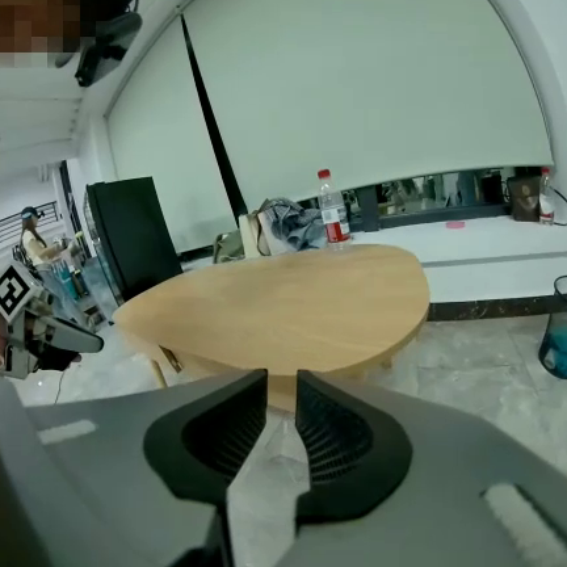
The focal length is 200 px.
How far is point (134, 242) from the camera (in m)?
0.931
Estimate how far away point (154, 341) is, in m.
0.326
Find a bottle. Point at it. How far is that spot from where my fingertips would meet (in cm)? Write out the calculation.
Where the fingertips would meet: pixel (269, 363), depth ≈ 10.7 cm
Bottle: pixel (334, 210), depth ≈ 47.3 cm
Forward = object depth − fingertip depth = 47.3 − 10.7 = 36.6 cm
Right of the fingertips ≈ 13.8 cm
Down from the fingertips ≈ -20.4 cm
Distance = √(forward² + right² + down²) = √(36.6² + 13.8² + (-20.4)²) = 44.1 cm
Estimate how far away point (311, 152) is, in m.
0.926
